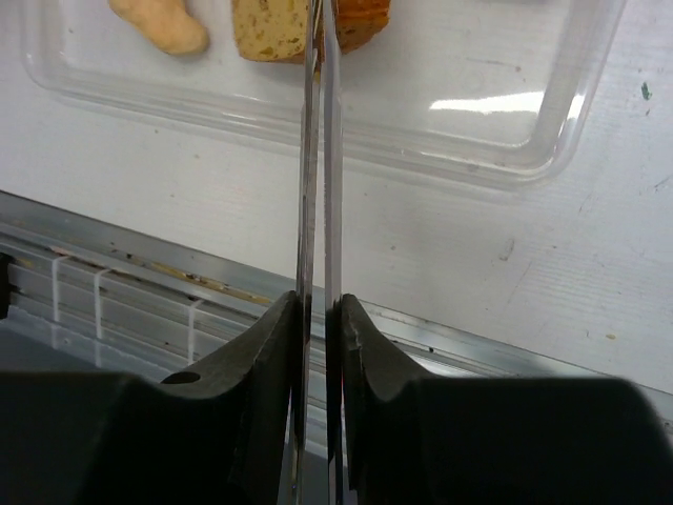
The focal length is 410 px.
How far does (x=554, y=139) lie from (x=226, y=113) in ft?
0.67

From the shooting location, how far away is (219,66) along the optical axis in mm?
274

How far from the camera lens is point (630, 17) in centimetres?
19.9

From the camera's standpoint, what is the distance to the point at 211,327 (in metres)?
0.33

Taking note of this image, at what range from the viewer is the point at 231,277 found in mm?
315

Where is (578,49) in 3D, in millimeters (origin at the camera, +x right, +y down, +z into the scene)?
(124, -107, 209)

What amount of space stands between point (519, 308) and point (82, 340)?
0.38 m

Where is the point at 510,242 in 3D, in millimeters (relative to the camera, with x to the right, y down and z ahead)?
(102, -9, 241)

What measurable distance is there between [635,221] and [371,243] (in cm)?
14.7

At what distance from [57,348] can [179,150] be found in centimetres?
24.6

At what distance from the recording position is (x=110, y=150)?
0.32 m

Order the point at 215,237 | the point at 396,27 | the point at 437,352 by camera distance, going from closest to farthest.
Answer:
the point at 396,27 < the point at 437,352 < the point at 215,237

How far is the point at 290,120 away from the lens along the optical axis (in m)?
0.27

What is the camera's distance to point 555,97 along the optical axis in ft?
0.71

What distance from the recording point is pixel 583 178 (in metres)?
0.22

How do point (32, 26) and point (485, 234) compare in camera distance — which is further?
point (32, 26)

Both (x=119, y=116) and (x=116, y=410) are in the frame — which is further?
(x=119, y=116)

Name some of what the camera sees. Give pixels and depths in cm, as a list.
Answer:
- toast (268, 37): 23.0 cm
